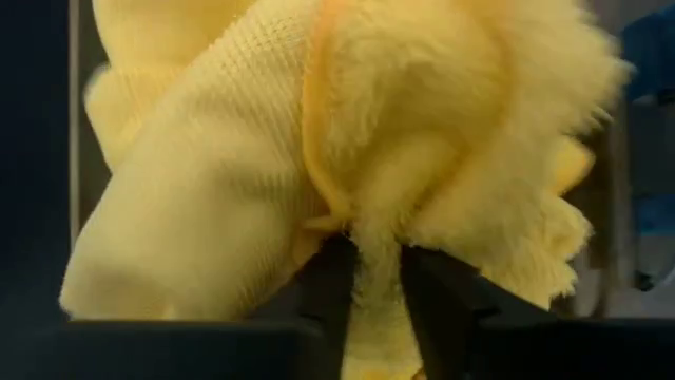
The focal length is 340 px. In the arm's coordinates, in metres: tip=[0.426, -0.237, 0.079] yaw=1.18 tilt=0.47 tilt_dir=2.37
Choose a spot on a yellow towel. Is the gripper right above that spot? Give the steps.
Yellow towel: pixel (303, 119)
Where the gripper would land: (371, 253)
Error right in the image ≈ -0.023 m
Error up in the image ≈ 0.036 m
Image right, in the arm's axes = (cos(yaw), sin(yaw)) = (cos(1.18), sin(1.18)) = (0.381, 0.925)
Image up, in the arm's axes = (-sin(yaw), cos(yaw)) = (-0.925, 0.381)
Move = error right · image right + error up · image up = -0.023 · (0.381, 0.925) + 0.036 · (-0.925, 0.381) = (-0.042, -0.008) m
New position = tip + move = (0.426, -0.237) + (-0.042, -0.008) = (0.384, -0.245) m
Distance to move = √((-0.042)² + (-0.008)²) = 0.043 m
Lined up (within 0.02 m)? 0.043 ≥ 0.02, so no
